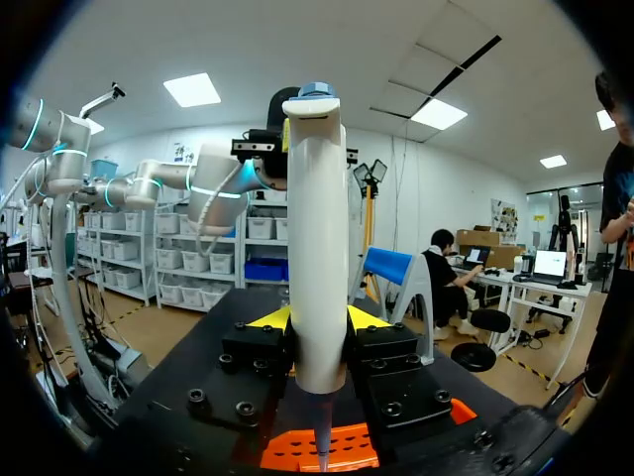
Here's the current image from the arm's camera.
Question: I'd like the distance from the camera to the surface at <260, 213>. Don't use digits.
Answer: two hundred fifty-one centimetres

Question: I'd like the distance from the camera to the surface at <408, 215>. Don't use digits.
Answer: two hundred ninety-three centimetres

Question: I'd like the distance from the camera to the surface at <463, 342>. Don't use digits.
Answer: one hundred fifty-seven centimetres

Question: I'd like the distance from the camera to the surface at <265, 274>. Don't use digits.
Answer: two hundred eight centimetres

Question: I'd like the distance from the camera to the surface at <403, 174>. Don't use digits.
Answer: two hundred ninety-three centimetres

Question: I'd like the distance from the camera to the surface at <392, 233>. Don't use digits.
Answer: two hundred eighty-eight centimetres

Question: Estimate how far from the lens the surface at <465, 329> is. Don't use digits.
Answer: one hundred sixty-one centimetres

